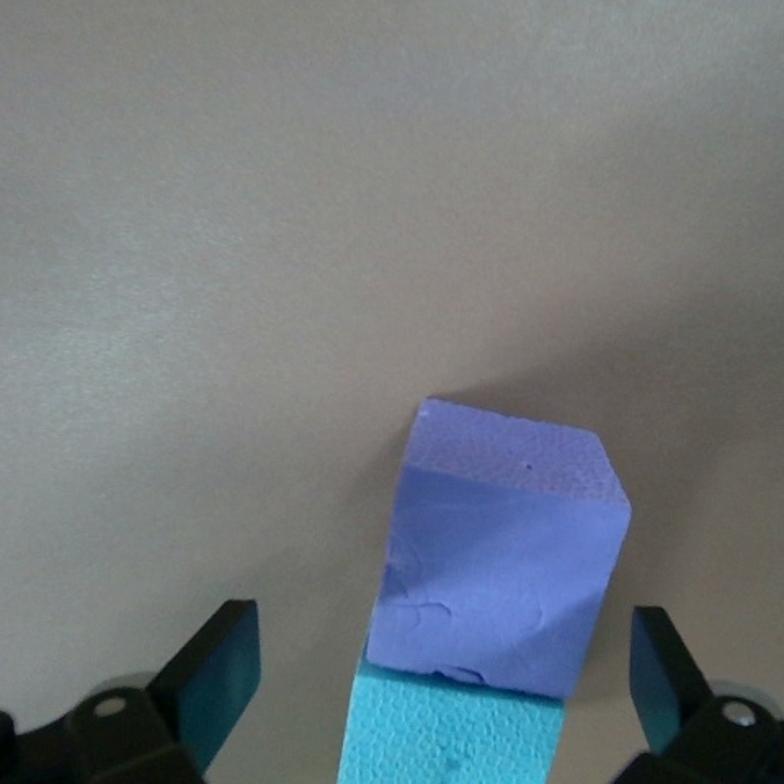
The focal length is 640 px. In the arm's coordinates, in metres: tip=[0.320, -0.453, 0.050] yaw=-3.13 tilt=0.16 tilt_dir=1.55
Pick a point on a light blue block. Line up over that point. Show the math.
Light blue block: pixel (417, 727)
Spot straight below the gripper: (445, 638)
Gap right in the picture ≈ -0.008 m
Gap up in the picture ≈ -0.027 m
Picture right, in the arm's axes = (cos(yaw), sin(yaw)) = (cos(-3.13), sin(-3.13)) = (-1.000, -0.012)
Picture up, in the arm's axes = (-sin(yaw), cos(yaw)) = (0.012, -1.000)
Move = gap right × picture right + gap up × picture up = -0.008 × (-1.000, -0.012) + (-0.027) × (0.012, -1.000) = (0.008, 0.027) m
Target = tip + move = (0.320, -0.453) + (0.008, 0.027) = (0.328, -0.426) m
Length of the move = √(0.008² + 0.027²) = 0.028 m
Lined up before moving (within 0.02 m)? 0.028 ≥ 0.02, so no
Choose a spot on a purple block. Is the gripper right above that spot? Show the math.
Purple block: pixel (510, 510)
Spot straight below the gripper: (445, 638)
Gap right in the picture ≈ 0.017 m
Gap up in the picture ≈ 0.037 m
Picture right, in the arm's axes = (cos(yaw), sin(yaw)) = (cos(-3.13), sin(-3.13)) = (-1.000, -0.012)
Picture up, in the arm's axes = (-sin(yaw), cos(yaw)) = (0.012, -1.000)
Move = gap right × picture right + gap up × picture up = 0.017 × (-1.000, -0.012) + 0.037 × (0.012, -1.000) = (-0.017, -0.037) m
Target = tip + move = (0.320, -0.453) + (-0.017, -0.037) = (0.303, -0.490) m
Length of the move = √((-0.017)² + (-0.037)²) = 0.041 m
Lined up (within 0.02 m)? 0.041 ≥ 0.02, so no
